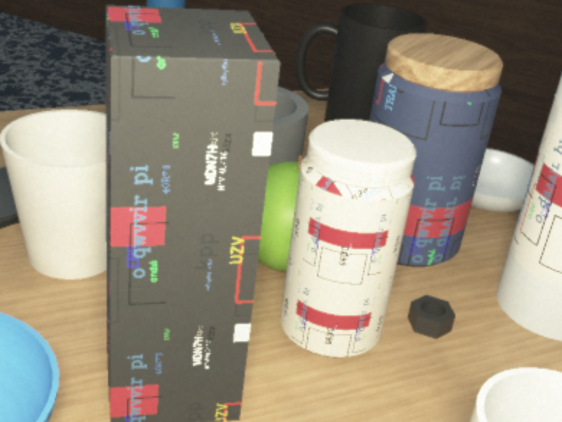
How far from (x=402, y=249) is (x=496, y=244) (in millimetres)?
99

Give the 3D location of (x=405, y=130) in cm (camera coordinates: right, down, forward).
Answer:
(8.3, -5.4, 51.4)

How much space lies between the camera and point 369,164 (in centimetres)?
40.3

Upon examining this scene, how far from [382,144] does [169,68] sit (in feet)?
0.512

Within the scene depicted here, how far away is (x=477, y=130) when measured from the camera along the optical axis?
0.514 meters

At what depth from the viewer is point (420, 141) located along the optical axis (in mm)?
513

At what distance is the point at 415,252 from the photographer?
55.4 centimetres

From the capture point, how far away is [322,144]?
0.416 metres

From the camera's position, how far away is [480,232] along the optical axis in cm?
62.2

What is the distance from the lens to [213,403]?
1.339 ft

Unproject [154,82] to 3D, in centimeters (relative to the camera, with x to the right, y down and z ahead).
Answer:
(-5.1, -5.2, 30.9)

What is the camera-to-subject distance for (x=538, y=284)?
1.646 feet

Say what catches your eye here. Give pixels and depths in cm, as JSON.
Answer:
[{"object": "box", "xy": [183, 208], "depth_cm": 34.2}, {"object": "nut", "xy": [431, 317], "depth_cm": 49.5}, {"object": "cup", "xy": [61, 193], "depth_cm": 46.6}]
